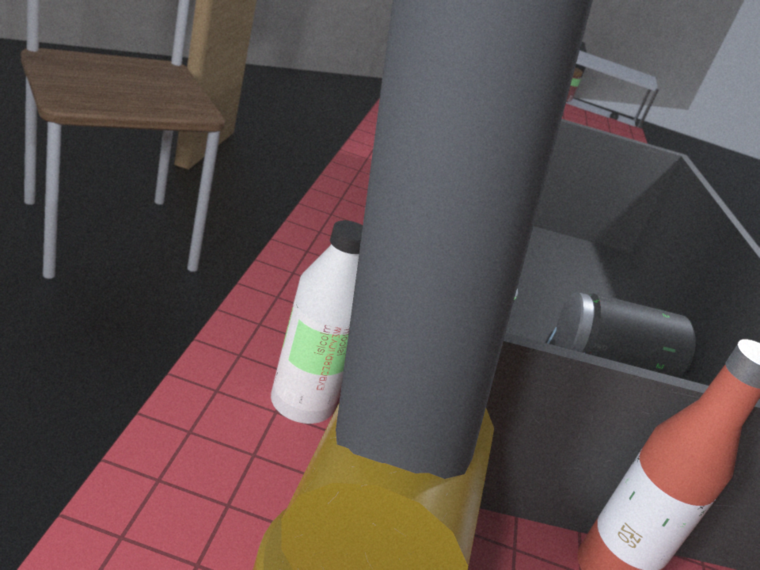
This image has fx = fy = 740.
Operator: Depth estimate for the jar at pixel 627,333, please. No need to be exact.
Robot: 78 centimetres.
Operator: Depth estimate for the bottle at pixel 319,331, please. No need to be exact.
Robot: 60 centimetres.
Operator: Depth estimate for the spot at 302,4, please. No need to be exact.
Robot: 368 centimetres.
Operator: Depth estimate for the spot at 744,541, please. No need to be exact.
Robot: 63 centimetres.
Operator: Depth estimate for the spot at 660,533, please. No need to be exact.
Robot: 54 centimetres.
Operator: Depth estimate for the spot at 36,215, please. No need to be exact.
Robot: 213 centimetres.
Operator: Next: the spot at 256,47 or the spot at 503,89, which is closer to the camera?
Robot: The spot at 503,89.
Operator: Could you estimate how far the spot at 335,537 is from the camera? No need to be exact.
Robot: 41 centimetres.
